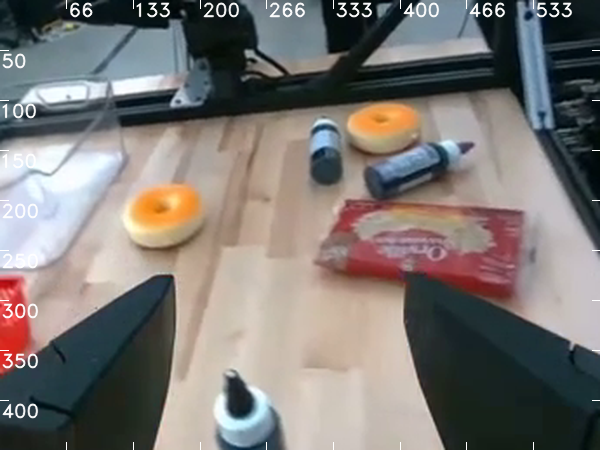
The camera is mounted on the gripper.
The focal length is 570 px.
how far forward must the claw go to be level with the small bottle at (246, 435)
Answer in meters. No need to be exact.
0.12 metres.
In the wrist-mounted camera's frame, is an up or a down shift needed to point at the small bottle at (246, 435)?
Down.
